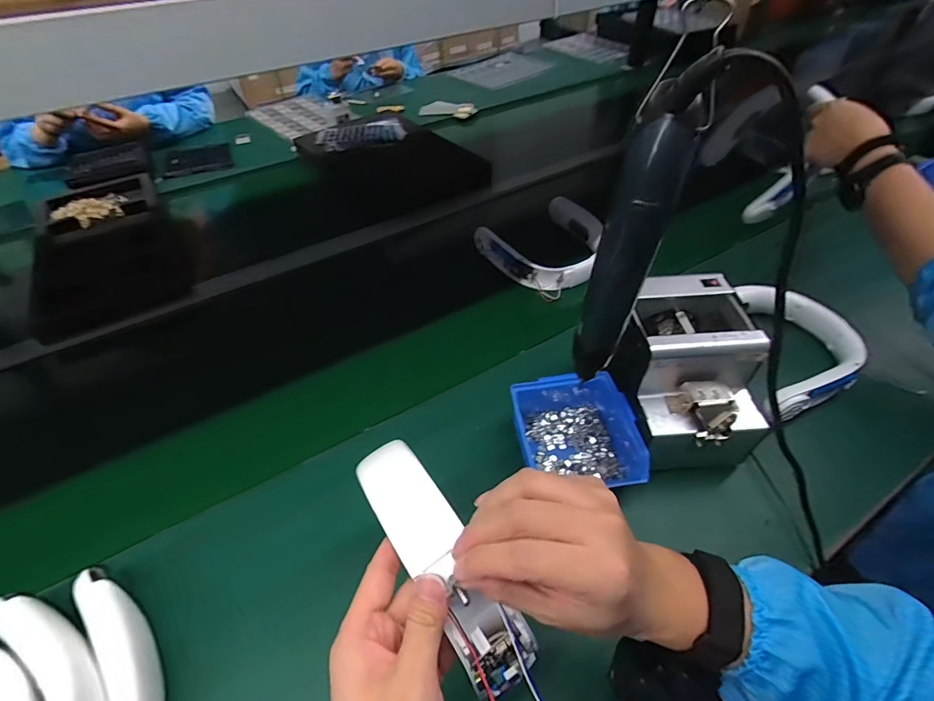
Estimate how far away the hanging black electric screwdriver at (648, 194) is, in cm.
28.3
